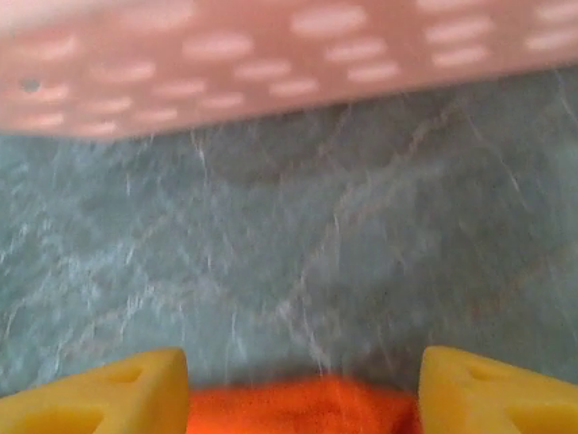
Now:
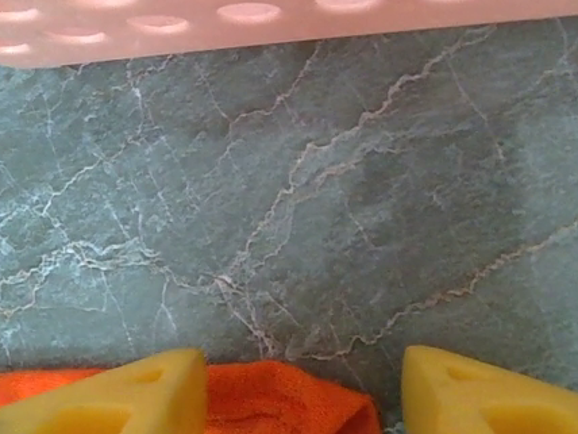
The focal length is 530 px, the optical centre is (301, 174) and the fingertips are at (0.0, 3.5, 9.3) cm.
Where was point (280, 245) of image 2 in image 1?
[330, 275]
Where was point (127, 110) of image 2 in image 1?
[193, 169]
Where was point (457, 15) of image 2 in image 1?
[464, 70]
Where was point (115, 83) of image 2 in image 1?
[182, 147]
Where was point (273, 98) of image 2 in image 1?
[316, 150]
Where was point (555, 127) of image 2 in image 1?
[561, 158]
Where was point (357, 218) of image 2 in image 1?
[395, 247]
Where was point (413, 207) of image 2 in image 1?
[443, 234]
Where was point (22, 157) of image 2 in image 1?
[107, 214]
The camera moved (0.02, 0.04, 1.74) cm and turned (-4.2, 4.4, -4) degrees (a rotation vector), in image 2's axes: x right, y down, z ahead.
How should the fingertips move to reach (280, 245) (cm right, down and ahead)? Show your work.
Match in image 1: (330, 275)
Lens distortion: small
Without the rotation = (330, 275) rotated by (4.2, -4.4, 4) degrees = (284, 236)
Parallax in y = 236 - 245 = -9 px, too small to triangulate
Depth by eye ≈ 10.0 cm
Right of the camera = (x - centre x) * depth / focal length = (280 - 301) * 10.0 / 530 = -0.4 cm
Down from the camera = (y - centre y) * depth / focal length = (245 - 174) * 10.0 / 530 = 1.3 cm
Offset = (right, down, depth) - fingertips = (-0.4, 1.3, 10.0) - (0.0, 3.5, 9.3) = (-0.4, -2.2, 0.7) cm
If I closed now, would that point be between the fingertips? no
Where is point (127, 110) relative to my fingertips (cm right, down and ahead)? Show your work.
Match in image 1: (193, 169)
Lens distortion: small
Without the rotation = (193, 169) rotated by (4.2, -4.4, 4) degrees = (151, 120)
Parallax in x = 151 - 127 = 24 px
Pixels from centre = 151 - 301 = -150 px
Depth = (focal length * move right - pixels from centre * move ahead) / parallax = (530 * 0.02 - (-150) * 1.74) / 24 = (10.6 - (-261)) / 24 = 271.6 / 24 = 11.3 cm
Right of the camera = (x - centre x) * depth / focal length = (127 - 301) * 11.3 / 530 = -3.7 cm
Down from the camera = (y - centre y) * depth / focal length = (110 - 174) * 11.3 / 530 = -1.4 cm
Offset = (right, down, depth) - fingertips = (-3.7, -1.4, 11.3) - (0.0, 3.5, 9.3) = (-3.7, -4.9, 2.0) cm
If I closed now, would that point be between the fingertips? no
